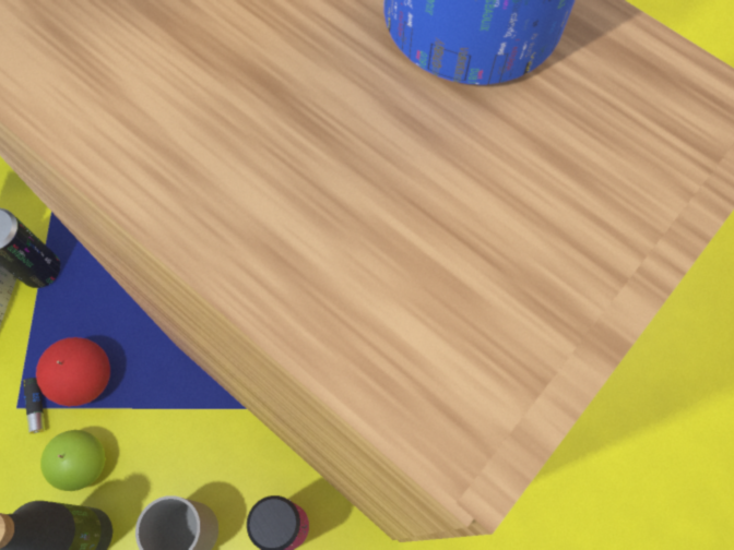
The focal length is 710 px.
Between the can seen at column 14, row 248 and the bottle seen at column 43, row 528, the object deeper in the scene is the can.
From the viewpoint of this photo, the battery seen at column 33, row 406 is 0.851 metres away.
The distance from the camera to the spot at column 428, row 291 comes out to 0.264 metres.
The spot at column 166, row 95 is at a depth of 0.294 metres.
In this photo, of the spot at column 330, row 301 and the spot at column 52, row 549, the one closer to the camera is the spot at column 330, row 301.
